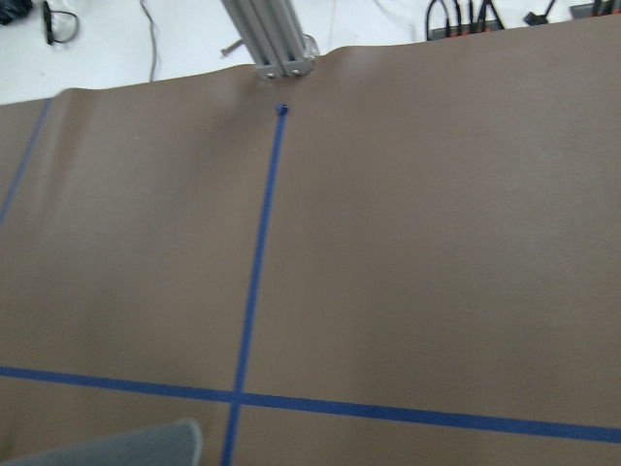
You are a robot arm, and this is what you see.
Camera distance of the point at (371, 221) (m)?
About 0.445 m.
Camera distance of the point at (333, 327) (m)?
About 0.415 m.
Camera distance of the point at (403, 189) (m)?
About 0.448 m.
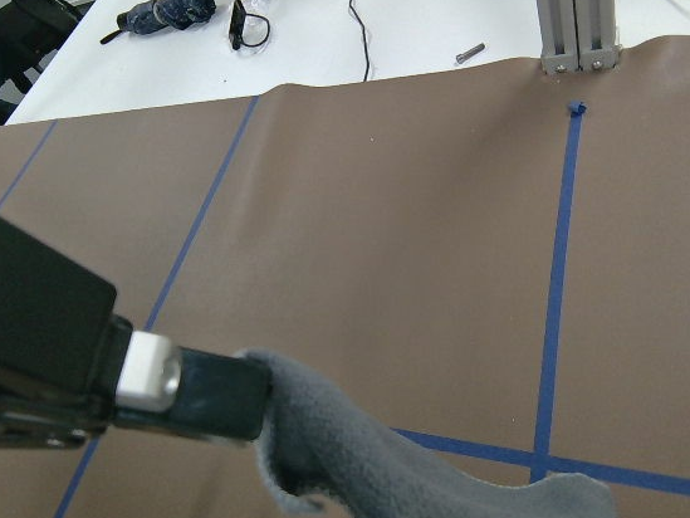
Camera distance of the point at (649, 162) (m)?
About 0.481 m.
Camera distance of the point at (235, 82) (m)?
About 0.996 m.
Camera distance of the point at (214, 449) (m)?
About 0.496 m.
